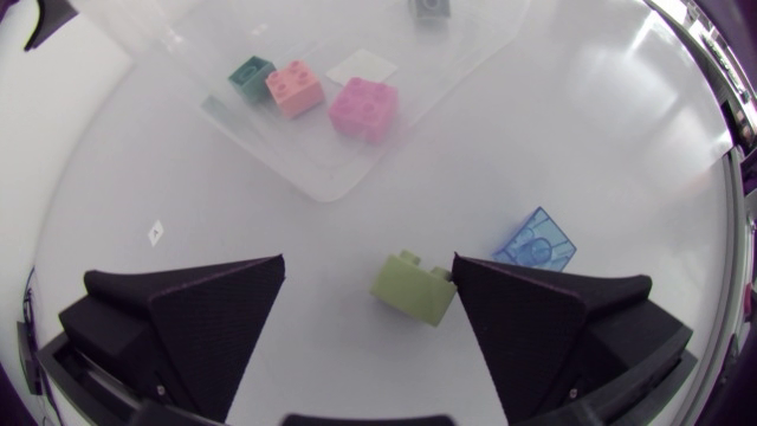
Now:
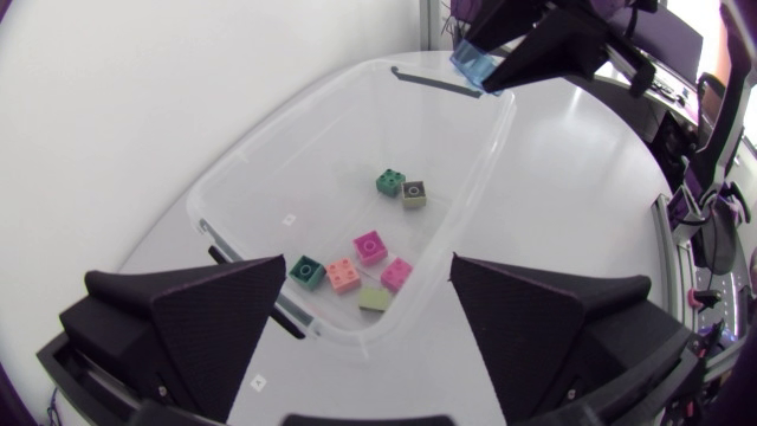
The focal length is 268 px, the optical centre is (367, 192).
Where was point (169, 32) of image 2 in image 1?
out of view
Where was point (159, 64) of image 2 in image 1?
out of view
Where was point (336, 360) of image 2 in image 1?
[249, 207]
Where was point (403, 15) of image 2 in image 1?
out of view
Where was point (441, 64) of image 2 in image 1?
out of view
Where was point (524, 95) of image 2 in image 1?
out of view
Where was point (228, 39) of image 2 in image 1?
out of view
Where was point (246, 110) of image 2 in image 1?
out of view
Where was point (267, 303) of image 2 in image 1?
on the gripper
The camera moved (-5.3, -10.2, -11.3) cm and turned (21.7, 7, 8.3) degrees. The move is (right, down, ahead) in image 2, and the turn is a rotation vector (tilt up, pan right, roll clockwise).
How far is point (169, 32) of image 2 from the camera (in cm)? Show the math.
In image 1: out of view, so can't triangulate
Depth ≈ 31.0 cm
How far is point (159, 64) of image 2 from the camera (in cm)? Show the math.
In image 1: out of view, so can't triangulate
Depth ≈ 32.1 cm
